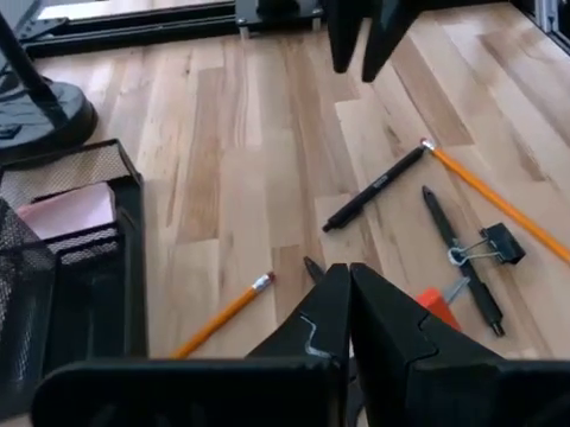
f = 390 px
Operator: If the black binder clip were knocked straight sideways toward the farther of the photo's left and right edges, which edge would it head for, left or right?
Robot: left
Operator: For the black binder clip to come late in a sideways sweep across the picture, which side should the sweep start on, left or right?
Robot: left
